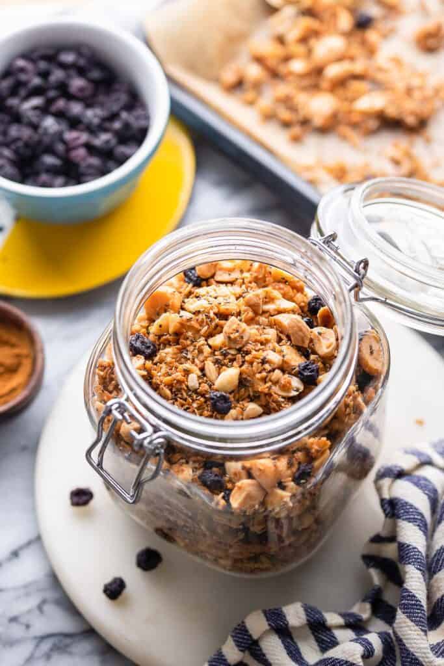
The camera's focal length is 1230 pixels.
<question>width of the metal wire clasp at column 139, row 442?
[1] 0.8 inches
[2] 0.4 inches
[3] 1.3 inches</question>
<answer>[3] 1.3 inches</answer>
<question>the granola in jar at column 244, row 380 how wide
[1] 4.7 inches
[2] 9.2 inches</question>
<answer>[1] 4.7 inches</answer>
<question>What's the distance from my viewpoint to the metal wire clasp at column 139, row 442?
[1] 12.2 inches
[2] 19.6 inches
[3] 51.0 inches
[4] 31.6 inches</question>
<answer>[2] 19.6 inches</answer>
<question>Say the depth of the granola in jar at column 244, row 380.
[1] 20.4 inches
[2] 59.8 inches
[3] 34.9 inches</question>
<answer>[1] 20.4 inches</answer>
